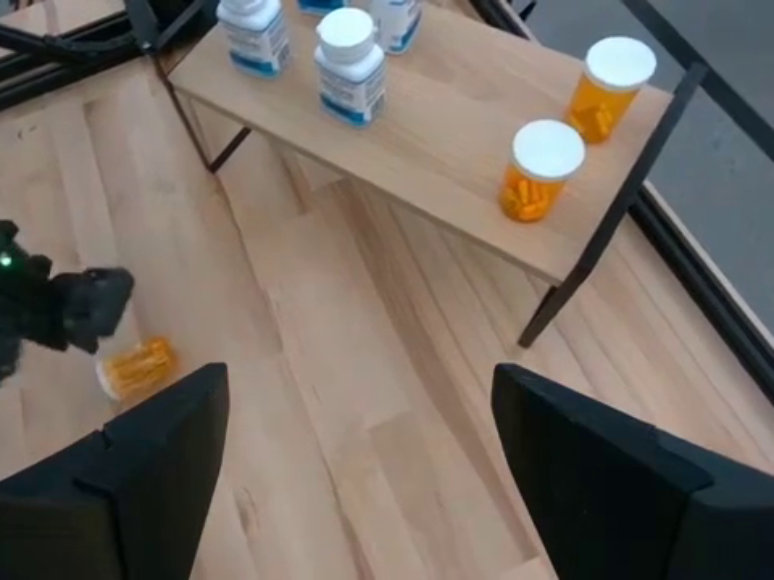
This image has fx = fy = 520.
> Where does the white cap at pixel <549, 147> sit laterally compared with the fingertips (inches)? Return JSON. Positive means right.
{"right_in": 5.5}
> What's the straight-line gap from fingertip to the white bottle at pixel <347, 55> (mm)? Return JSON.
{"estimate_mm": 330}
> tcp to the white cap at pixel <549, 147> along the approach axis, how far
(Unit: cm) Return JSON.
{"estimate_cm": 25.5}
